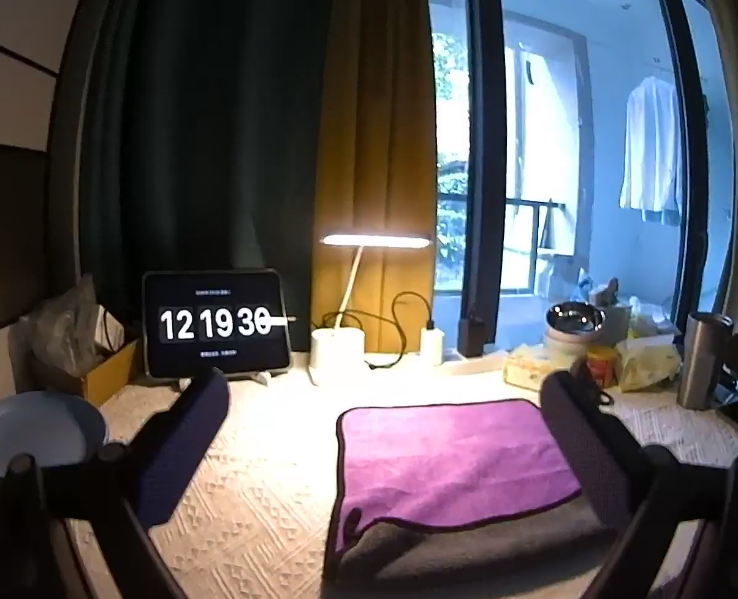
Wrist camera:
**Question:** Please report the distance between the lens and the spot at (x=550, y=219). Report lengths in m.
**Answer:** Maybe 2.41 m.

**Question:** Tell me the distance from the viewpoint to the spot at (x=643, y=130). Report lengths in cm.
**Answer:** The camera is 150 cm from the spot at (x=643, y=130).

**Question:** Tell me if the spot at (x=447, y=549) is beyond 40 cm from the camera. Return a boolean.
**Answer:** false

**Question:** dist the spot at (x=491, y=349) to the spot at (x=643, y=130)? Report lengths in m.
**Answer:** Straight line: 1.80 m.

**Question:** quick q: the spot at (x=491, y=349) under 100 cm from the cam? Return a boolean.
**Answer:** true

